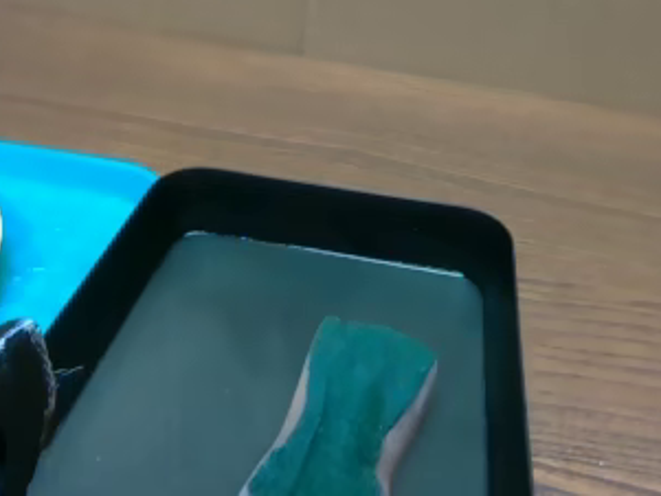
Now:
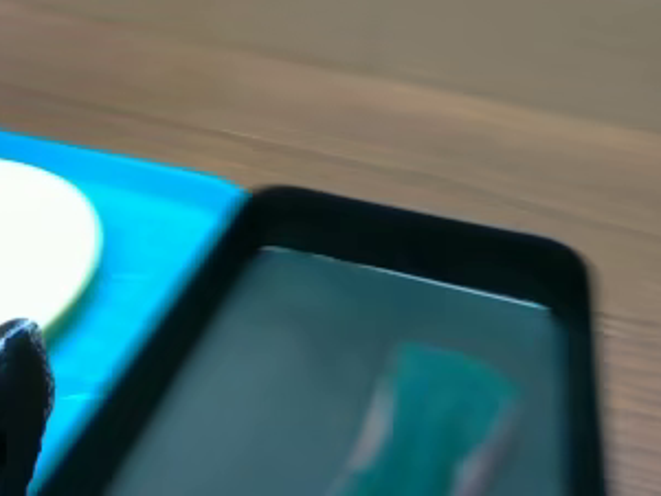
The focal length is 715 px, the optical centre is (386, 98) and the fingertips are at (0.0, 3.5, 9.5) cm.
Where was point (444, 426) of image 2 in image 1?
[368, 398]
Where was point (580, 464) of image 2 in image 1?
[506, 427]
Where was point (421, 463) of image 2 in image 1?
[346, 432]
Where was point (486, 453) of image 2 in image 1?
[410, 420]
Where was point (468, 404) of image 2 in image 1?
[392, 376]
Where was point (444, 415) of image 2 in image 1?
[368, 388]
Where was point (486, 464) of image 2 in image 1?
[409, 429]
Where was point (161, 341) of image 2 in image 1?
[72, 333]
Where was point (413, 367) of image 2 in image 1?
[336, 342]
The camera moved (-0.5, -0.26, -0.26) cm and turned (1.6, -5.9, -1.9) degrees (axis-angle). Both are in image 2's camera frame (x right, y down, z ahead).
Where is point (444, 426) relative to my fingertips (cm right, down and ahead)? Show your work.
Match in image 1: (368, 398)
Lens distortion: small, but the parallax is too slight for a reliable depth
Depth ~ 27.7 cm
Right of the camera = (x - centre x) * depth / focal length = (444 - 386) * 27.7 / 715 = 2.2 cm
Down from the camera = (y - centre y) * depth / focal length = (426 - 98) * 27.7 / 715 = 12.7 cm
Offset = (right, down, depth) - fingertips = (2.2, 12.7, 27.7) - (0.0, 3.5, 9.5) = (2.2, 9.2, 18.2) cm
Between the fingers? no
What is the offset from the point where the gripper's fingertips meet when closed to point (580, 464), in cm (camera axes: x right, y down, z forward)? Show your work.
Match in image 1: (506, 427)
Lens distortion: small
Corrected for the turn = (506, 427) rotated by (-1.6, 5.9, 1.9) degrees = (574, 464)
Shift in x = 574 - 580 = -6 px, too small to triangulate
Depth ~ 28.9 cm
Right of the camera ~ 7.9 cm
Down from the camera ~ 15.0 cm
Offset = (right, down, depth) - fingertips = (7.9, 15.0, 28.9) - (0.0, 3.5, 9.5) = (7.9, 11.5, 19.4) cm
Between the fingers? no
